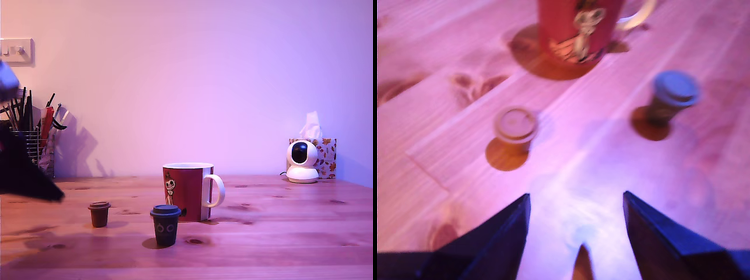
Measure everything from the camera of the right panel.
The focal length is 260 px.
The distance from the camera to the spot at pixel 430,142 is 19.3 cm.
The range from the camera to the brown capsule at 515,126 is 17.6 cm.
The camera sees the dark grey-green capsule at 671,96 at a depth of 19.5 cm.
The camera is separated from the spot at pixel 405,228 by 16.0 cm.
